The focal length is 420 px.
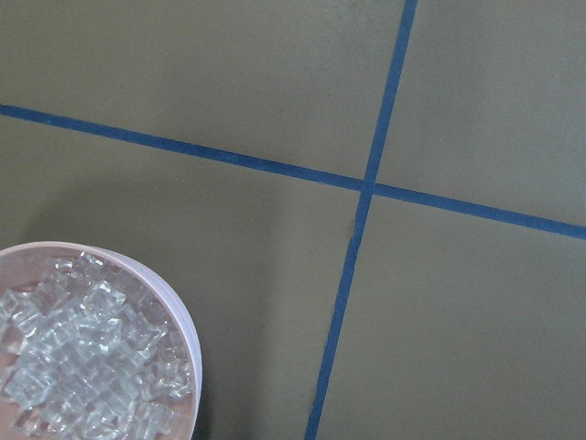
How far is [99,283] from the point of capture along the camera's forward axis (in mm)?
328

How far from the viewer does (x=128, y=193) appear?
1.236ft

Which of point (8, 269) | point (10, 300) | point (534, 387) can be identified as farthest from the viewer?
point (534, 387)

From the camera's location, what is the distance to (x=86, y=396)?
1.052 feet

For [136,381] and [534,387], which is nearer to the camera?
[136,381]

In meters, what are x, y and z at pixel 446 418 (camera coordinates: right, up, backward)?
(0.132, -0.173, -0.367)

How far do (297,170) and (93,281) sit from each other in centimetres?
18.6

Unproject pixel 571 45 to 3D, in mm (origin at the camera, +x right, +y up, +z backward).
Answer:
(226, 141, -343)

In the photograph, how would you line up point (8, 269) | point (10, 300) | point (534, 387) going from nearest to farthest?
1. point (8, 269)
2. point (10, 300)
3. point (534, 387)

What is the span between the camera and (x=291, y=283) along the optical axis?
1.215ft

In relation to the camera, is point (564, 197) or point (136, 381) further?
point (564, 197)

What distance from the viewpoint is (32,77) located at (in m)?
0.378

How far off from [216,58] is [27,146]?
0.622 ft

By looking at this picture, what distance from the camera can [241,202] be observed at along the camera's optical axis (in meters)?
0.370

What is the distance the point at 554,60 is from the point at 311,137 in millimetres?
207

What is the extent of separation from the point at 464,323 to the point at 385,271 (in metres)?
0.080

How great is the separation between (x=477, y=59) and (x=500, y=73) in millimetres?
22

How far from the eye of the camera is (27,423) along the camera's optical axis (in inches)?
13.33

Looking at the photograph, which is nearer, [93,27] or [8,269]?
[8,269]

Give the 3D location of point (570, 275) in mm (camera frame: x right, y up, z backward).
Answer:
(231, -48, -353)

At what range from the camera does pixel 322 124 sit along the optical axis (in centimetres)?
36.1

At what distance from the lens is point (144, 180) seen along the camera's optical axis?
37.5 centimetres

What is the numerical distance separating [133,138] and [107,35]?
0.305 ft
